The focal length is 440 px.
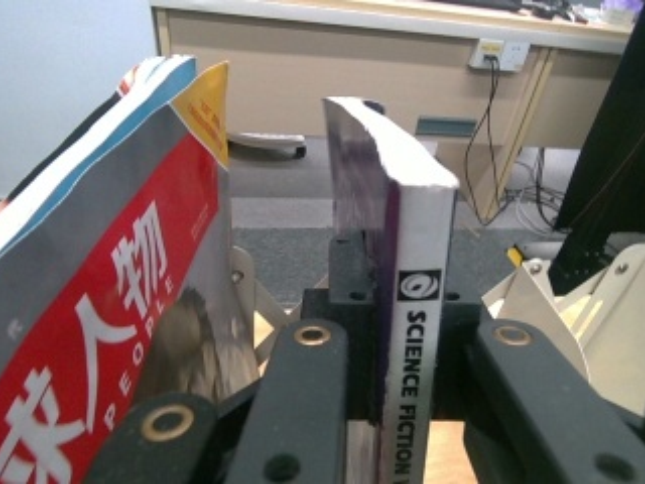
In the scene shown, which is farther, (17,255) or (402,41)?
(402,41)

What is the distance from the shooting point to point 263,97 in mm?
1374

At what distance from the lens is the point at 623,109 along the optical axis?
118.5 cm

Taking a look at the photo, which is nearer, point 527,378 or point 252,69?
point 527,378

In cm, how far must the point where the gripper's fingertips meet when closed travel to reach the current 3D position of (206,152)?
10.2

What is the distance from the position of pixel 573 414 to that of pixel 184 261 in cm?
14.0

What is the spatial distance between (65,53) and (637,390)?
4.738 ft

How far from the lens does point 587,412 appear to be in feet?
0.180

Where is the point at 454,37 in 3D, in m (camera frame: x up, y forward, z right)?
(0.622, 1.309, 0.401)

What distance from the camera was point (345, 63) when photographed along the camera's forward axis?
52.40 inches

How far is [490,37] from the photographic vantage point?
1310mm

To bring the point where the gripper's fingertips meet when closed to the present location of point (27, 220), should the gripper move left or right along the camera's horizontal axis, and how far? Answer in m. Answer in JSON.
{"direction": "left", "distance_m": 0.071}

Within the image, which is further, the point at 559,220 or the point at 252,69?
the point at 559,220

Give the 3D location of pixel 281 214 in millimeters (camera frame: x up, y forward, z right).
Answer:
(103, 1670, -155)

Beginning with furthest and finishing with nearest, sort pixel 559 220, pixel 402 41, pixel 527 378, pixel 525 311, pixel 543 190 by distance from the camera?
pixel 543 190
pixel 559 220
pixel 402 41
pixel 525 311
pixel 527 378

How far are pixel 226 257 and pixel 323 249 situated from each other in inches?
51.47

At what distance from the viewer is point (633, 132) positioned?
3.947 ft

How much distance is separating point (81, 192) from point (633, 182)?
1.542m

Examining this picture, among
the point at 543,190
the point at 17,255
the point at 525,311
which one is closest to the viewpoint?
the point at 17,255

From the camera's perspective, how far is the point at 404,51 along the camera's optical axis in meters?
1.325

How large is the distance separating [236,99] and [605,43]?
1.191 m

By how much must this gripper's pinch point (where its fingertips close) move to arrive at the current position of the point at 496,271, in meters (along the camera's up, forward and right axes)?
(-0.096, 1.416, 0.605)

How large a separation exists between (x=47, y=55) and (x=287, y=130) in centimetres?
69.3

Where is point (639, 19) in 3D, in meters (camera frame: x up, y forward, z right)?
(0.566, 1.071, 0.806)

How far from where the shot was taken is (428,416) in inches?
3.01

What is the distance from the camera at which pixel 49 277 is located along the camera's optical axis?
0.091 meters

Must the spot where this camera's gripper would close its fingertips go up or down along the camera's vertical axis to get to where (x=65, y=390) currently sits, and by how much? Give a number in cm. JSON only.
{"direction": "down", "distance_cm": 2.5}
